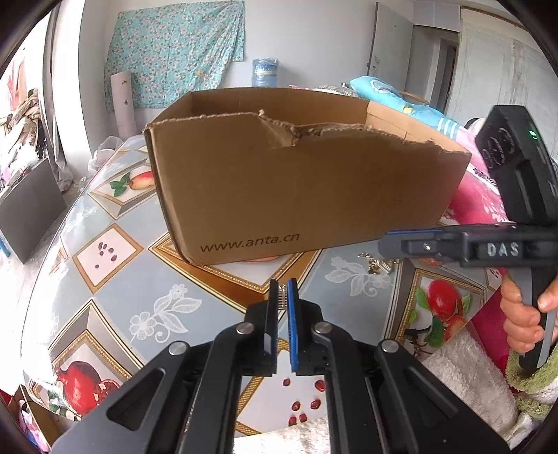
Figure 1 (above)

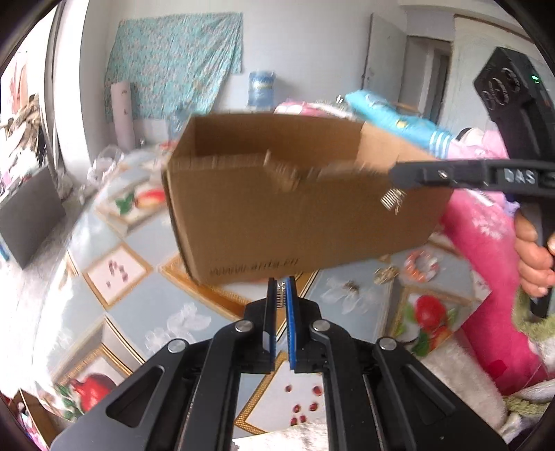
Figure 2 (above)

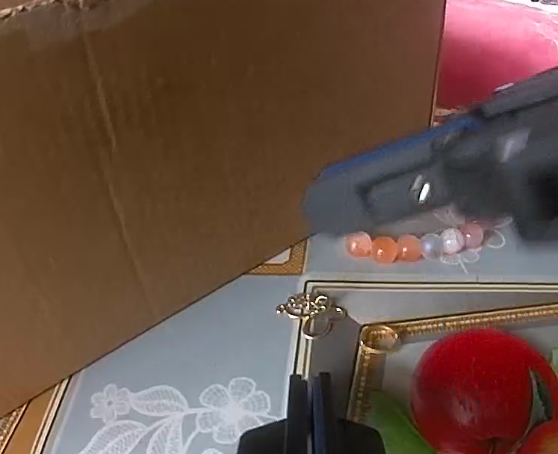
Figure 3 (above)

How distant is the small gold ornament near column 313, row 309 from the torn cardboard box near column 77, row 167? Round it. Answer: About 9cm.
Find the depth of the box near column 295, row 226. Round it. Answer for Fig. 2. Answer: About 16cm.
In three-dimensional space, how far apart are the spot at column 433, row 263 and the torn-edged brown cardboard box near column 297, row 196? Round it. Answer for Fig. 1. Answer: About 18cm.
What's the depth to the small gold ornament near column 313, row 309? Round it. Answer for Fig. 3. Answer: About 15cm.
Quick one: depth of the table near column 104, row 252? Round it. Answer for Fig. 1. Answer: About 17cm.
